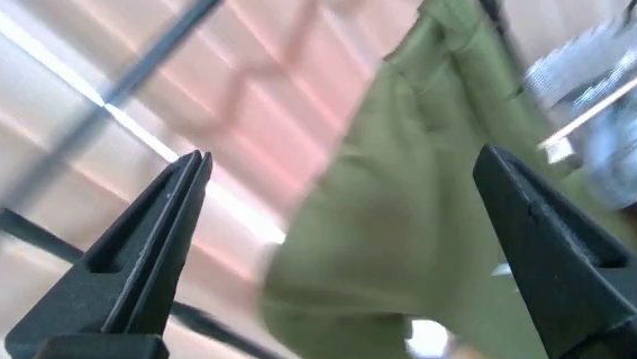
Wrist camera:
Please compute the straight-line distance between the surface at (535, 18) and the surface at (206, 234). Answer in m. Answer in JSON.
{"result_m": 1.010}

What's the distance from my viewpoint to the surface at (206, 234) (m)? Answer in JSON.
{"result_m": 0.723}

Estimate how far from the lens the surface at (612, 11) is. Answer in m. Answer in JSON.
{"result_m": 1.106}

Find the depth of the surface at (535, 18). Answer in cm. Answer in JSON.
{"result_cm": 98.6}

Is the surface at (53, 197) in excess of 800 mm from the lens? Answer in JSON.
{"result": false}

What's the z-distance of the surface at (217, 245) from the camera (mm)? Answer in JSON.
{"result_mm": 747}

